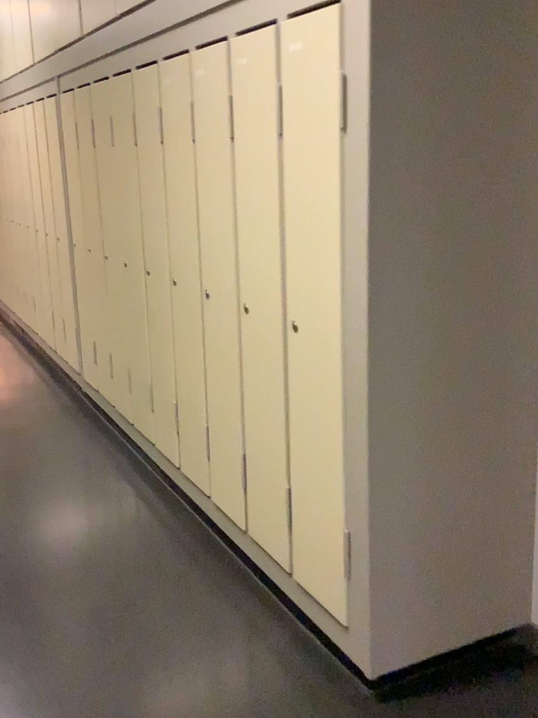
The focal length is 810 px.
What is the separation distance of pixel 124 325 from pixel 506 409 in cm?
207

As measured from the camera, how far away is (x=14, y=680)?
228 centimetres

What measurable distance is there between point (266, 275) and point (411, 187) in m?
0.59

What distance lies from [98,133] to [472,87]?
7.62 ft

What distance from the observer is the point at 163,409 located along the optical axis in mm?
3396

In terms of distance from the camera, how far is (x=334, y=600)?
2276mm

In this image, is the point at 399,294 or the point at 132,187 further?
the point at 132,187

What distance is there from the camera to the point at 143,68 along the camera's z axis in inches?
122

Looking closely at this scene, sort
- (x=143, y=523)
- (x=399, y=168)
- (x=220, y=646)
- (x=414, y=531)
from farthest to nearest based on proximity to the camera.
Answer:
(x=143, y=523) > (x=220, y=646) > (x=414, y=531) > (x=399, y=168)

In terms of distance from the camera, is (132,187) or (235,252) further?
(132,187)

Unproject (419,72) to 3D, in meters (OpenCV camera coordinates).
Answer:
(0.34, -0.65, 1.83)

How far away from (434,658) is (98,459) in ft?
6.91

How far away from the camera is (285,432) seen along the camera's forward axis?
2.35 m

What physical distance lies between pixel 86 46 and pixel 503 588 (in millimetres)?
2842

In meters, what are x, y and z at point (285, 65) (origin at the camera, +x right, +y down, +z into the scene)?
(0.04, -0.76, 2.07)

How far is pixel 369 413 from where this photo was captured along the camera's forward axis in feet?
6.47

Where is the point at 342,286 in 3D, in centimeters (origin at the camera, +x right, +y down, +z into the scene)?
(18, -18, 200)

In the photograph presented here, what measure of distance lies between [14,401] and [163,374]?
1823 millimetres

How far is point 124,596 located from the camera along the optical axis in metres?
2.70

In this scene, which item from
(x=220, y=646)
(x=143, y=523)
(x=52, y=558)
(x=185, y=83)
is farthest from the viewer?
(x=143, y=523)

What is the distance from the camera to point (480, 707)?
2155mm

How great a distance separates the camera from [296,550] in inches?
94.7

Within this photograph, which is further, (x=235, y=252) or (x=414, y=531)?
(x=235, y=252)
